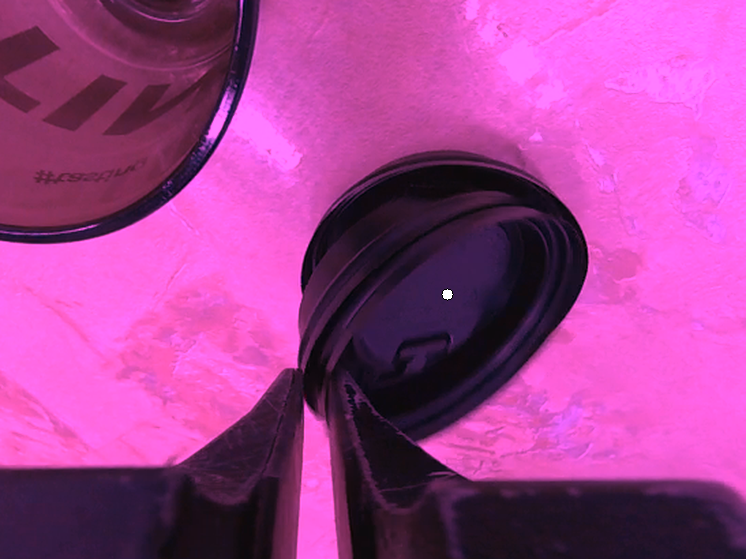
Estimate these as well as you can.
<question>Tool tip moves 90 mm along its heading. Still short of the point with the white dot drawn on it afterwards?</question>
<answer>Nope.</answer>
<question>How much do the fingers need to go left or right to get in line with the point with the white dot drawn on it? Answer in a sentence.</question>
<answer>The TCP must translate sideways to align with the point with the white dot drawn on it, by 44 mm right.</answer>
